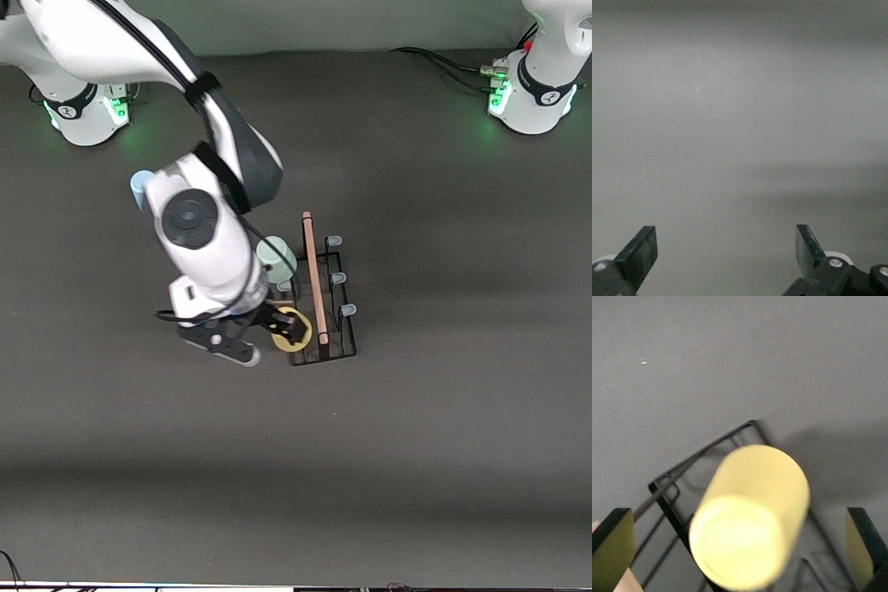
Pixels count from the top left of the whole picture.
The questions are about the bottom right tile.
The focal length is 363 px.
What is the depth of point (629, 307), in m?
0.358
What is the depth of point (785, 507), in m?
0.221
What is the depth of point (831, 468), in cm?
34.7
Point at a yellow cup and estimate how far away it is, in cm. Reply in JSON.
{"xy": [749, 515], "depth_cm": 20.1}
